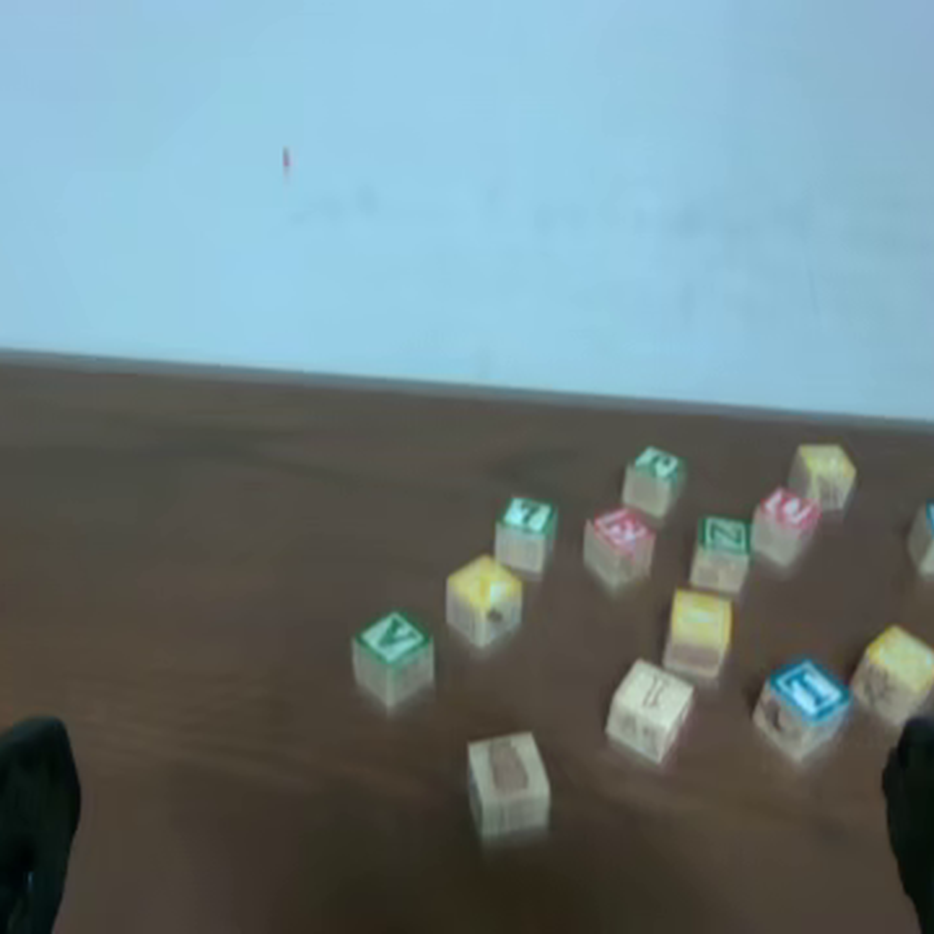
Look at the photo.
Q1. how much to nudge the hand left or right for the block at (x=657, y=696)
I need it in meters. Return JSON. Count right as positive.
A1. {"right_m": 0.086}

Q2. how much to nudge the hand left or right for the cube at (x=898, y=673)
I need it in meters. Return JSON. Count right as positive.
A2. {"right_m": 0.209}

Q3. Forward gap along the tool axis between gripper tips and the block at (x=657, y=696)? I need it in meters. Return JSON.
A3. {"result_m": 0.239}

